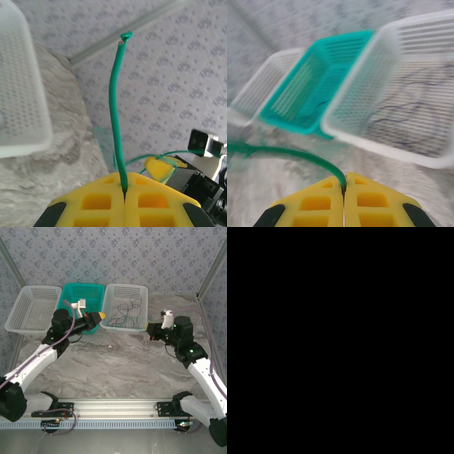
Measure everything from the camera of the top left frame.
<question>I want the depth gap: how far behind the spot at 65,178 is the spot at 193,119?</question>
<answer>7.3 in</answer>
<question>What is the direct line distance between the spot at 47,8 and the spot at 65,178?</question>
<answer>19.3 in</answer>
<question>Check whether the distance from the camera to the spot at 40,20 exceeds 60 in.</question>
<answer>No</answer>
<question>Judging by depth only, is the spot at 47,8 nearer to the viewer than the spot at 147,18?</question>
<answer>Yes</answer>
